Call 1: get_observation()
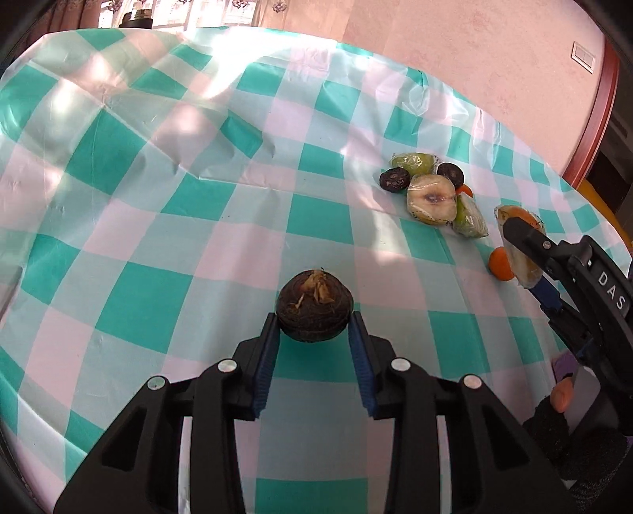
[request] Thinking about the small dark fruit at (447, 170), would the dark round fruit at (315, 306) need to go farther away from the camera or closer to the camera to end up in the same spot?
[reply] Farther.
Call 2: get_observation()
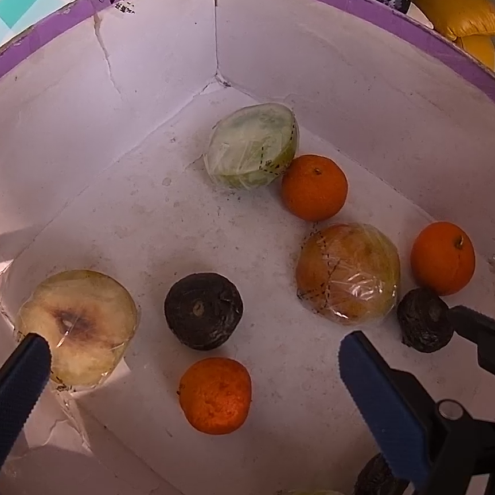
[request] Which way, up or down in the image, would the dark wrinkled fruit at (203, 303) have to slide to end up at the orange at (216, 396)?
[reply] Down.
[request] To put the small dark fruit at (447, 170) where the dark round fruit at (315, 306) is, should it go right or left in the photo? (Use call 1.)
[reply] Left.
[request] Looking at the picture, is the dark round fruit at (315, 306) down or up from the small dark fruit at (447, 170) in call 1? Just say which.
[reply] Down.
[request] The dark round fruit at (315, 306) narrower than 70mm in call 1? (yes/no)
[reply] Yes.
